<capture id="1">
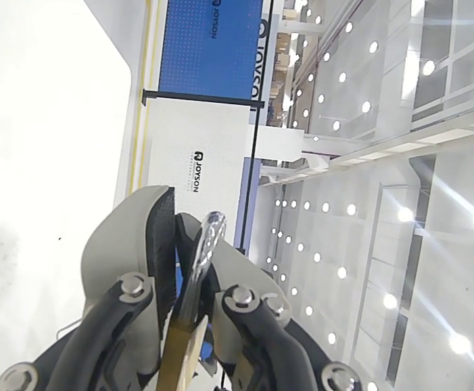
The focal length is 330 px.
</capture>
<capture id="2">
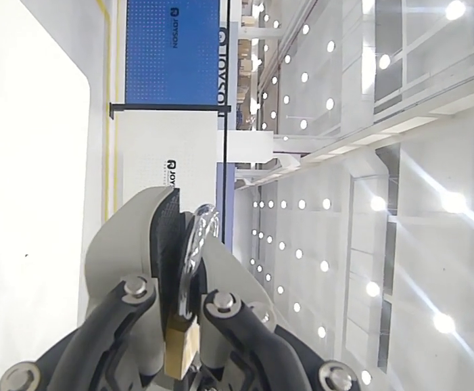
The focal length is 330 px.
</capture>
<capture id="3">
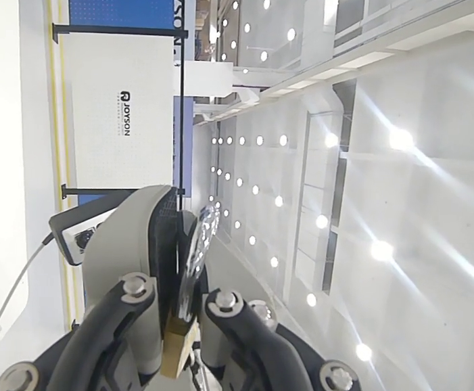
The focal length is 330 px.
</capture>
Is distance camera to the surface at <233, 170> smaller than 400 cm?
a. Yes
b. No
b
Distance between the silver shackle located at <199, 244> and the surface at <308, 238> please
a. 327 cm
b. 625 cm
b
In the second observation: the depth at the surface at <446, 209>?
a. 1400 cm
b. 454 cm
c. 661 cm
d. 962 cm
b
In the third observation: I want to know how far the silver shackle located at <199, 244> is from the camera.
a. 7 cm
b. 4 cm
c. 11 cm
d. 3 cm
c
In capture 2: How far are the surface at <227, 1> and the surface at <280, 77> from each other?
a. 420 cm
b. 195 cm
a
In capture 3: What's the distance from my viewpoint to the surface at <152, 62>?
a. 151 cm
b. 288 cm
b
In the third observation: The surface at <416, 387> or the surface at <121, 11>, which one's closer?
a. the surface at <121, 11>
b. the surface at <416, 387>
a
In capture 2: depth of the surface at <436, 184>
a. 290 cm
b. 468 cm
b
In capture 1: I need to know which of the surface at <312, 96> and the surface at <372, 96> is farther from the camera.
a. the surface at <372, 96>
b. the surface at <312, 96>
b
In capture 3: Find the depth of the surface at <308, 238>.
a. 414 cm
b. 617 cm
b
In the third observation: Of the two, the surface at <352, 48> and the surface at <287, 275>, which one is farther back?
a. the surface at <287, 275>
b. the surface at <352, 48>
a
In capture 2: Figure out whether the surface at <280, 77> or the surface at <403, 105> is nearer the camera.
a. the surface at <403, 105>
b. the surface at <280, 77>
a
